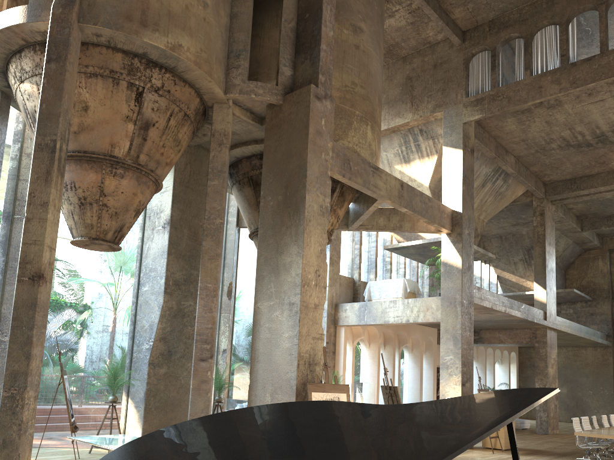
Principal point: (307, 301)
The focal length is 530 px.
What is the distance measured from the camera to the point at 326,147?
9.00m

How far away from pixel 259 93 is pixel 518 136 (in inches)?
414

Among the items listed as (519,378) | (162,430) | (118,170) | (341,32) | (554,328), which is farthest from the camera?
(519,378)

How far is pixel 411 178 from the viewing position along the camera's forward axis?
17003 mm

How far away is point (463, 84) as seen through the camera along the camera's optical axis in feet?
48.3

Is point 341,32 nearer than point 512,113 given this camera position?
Yes

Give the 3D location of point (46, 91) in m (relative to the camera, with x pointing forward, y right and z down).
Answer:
(7.05, -3.48, -2.80)

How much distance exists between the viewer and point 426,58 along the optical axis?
15682mm

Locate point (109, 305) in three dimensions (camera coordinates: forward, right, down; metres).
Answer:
(45.21, -16.95, 0.39)

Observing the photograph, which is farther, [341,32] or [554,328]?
[554,328]

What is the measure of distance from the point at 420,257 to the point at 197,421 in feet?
59.0

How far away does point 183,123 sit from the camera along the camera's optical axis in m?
9.03

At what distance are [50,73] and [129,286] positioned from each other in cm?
4119

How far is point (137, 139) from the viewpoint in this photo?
8444mm

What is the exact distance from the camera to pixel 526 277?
26.3 meters

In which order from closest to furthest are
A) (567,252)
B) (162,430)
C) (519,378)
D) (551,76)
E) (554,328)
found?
(162,430)
(551,76)
(554,328)
(567,252)
(519,378)

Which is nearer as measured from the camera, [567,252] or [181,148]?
[181,148]

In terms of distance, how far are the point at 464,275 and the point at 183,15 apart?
9328 millimetres

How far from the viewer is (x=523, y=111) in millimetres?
14922

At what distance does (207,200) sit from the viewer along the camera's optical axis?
29.7 feet

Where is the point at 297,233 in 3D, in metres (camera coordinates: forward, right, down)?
(8.54, -0.16, -1.09)

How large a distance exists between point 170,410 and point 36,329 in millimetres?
4668

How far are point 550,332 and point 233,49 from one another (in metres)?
15.7
